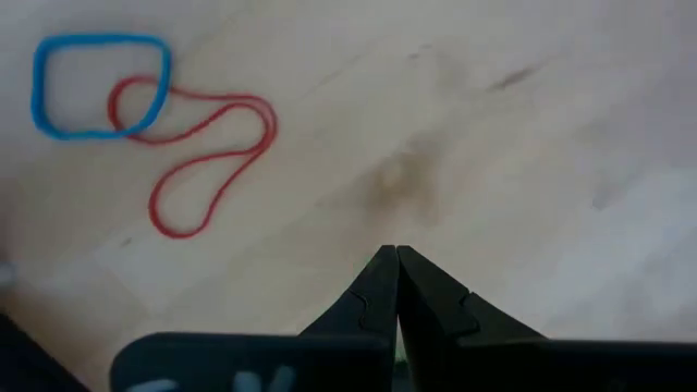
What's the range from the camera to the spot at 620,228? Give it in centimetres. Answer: Somewhere near 20.5 centimetres.
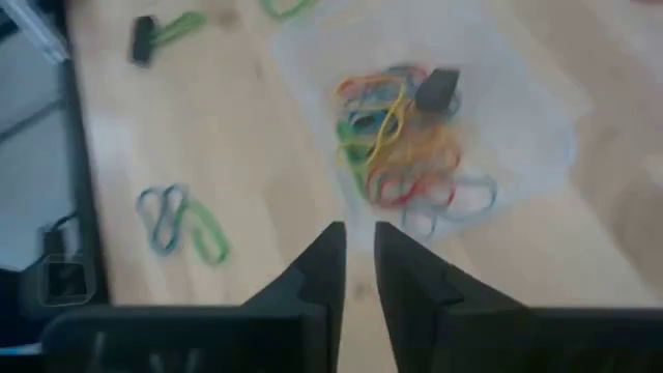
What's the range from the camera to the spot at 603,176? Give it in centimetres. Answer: Somewhere near 24.6 centimetres.
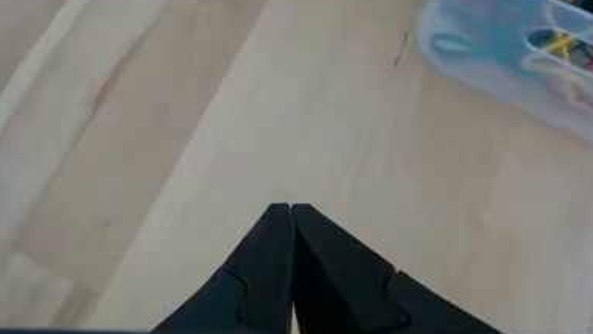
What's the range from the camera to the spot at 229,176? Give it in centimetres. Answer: Somewhere near 23.9 centimetres.
